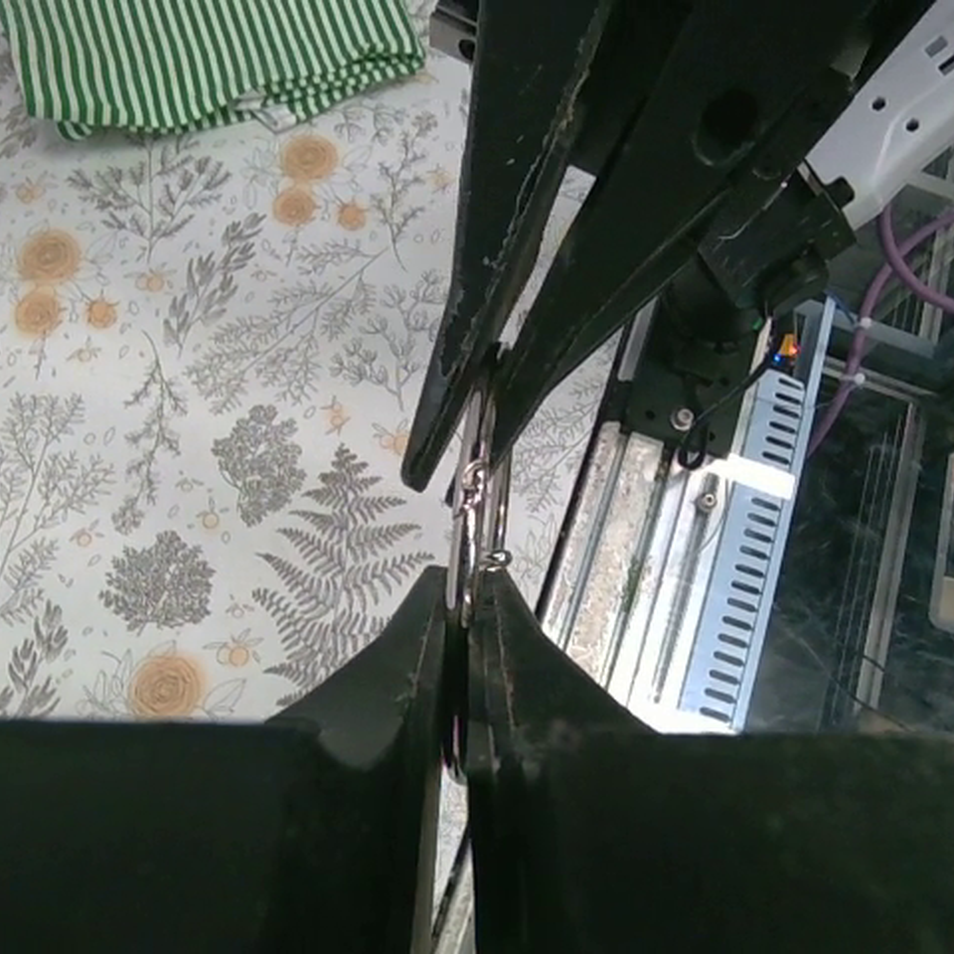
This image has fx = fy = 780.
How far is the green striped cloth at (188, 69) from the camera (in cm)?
49.9
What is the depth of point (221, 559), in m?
0.449
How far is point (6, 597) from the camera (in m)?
0.434
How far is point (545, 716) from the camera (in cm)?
7.8
